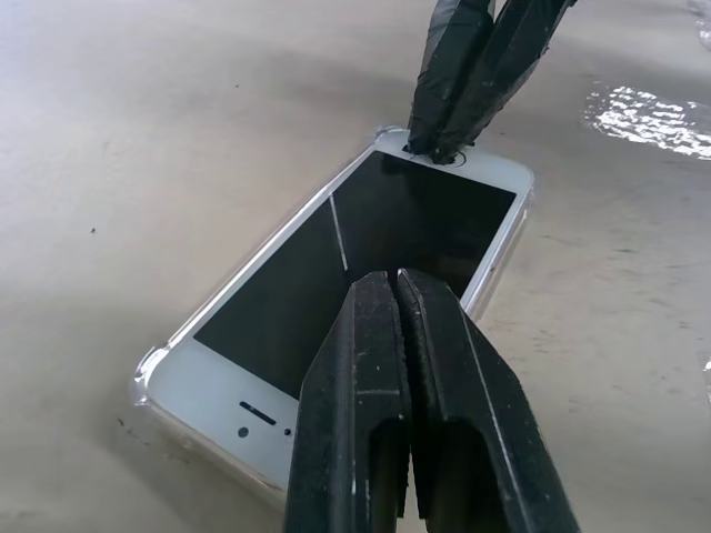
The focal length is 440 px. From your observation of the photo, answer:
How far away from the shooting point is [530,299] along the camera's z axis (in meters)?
0.122

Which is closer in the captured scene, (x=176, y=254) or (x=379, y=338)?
(x=379, y=338)

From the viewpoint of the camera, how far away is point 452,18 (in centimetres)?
12.0

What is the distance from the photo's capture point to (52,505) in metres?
0.084

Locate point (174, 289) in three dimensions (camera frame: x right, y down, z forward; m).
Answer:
(-0.047, 0.006, 0.115)

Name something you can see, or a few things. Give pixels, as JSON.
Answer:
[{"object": "white smartphone", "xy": [367, 238]}]

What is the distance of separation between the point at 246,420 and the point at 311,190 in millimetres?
75

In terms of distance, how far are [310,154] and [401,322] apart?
0.093 metres

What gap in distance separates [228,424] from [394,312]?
4.4cm

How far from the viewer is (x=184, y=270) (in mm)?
119

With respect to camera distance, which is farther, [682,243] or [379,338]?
[682,243]

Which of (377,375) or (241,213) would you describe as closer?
(377,375)

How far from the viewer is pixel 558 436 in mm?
98

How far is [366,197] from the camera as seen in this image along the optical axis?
0.136m

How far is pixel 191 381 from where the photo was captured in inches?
3.81

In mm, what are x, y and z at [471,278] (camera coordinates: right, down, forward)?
(32, 3, 121)

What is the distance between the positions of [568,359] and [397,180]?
0.072 metres

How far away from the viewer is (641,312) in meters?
0.122
